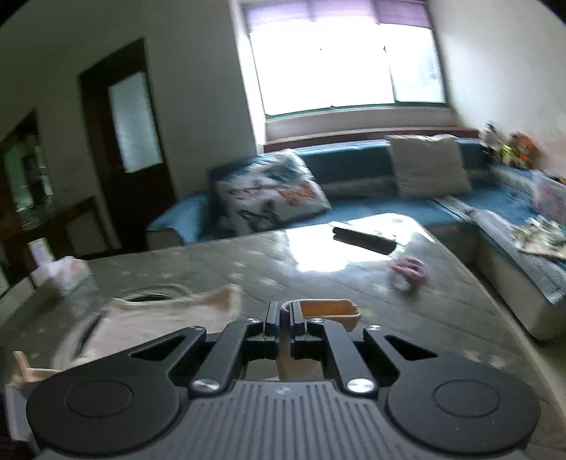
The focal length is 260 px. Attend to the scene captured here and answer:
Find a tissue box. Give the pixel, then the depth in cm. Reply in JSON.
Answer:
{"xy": [67, 274], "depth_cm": 54.6}

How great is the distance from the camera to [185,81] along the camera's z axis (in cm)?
168.9

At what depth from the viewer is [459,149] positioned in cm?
159.4

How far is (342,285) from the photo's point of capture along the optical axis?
414mm

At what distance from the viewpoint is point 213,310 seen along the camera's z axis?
39.8 centimetres

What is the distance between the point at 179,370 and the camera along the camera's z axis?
62 millimetres

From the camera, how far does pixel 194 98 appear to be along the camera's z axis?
1.757 m

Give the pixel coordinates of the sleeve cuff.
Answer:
(329, 311)

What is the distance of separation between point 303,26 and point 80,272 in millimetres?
2835

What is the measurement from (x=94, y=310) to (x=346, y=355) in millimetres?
594

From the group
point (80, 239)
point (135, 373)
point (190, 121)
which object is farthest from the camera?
point (80, 239)

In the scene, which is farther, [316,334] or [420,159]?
[420,159]

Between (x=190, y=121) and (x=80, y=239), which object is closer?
(x=190, y=121)

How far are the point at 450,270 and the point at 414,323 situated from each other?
14.9 cm

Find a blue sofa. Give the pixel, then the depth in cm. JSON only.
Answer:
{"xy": [371, 205], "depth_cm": 162.8}

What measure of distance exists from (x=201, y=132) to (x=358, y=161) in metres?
1.230

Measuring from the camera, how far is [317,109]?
7.871 feet

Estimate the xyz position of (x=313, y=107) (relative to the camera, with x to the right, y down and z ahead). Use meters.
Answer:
(0.310, -1.394, 2.397)

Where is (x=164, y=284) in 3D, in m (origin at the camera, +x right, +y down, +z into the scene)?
(-0.251, 0.083, 0.517)

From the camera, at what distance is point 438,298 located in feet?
1.083
